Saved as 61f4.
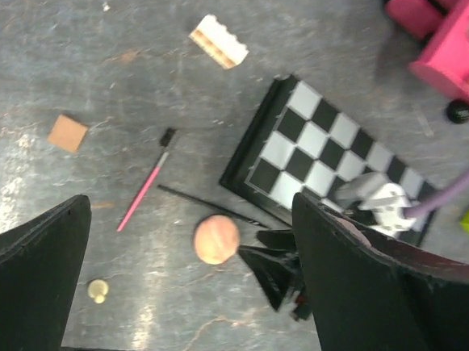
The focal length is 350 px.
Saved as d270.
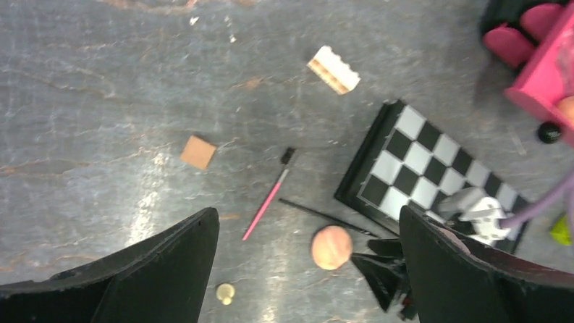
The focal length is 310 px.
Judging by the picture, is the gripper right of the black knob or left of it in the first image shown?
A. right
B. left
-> B
